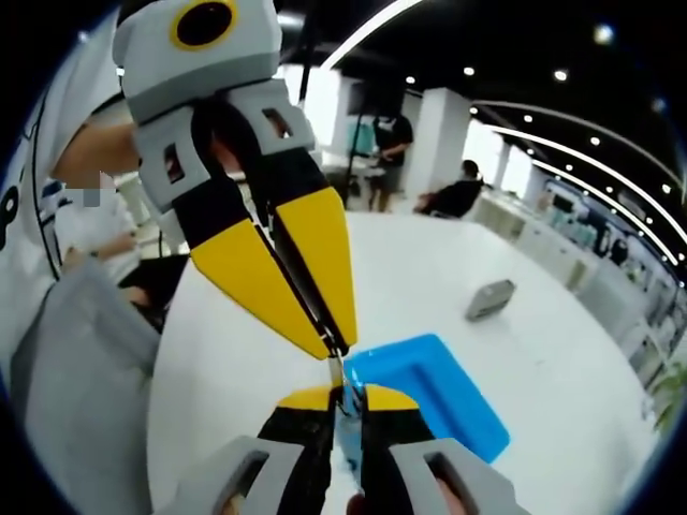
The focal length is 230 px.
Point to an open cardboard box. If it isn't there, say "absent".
absent

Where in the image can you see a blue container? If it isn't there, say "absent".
428,390

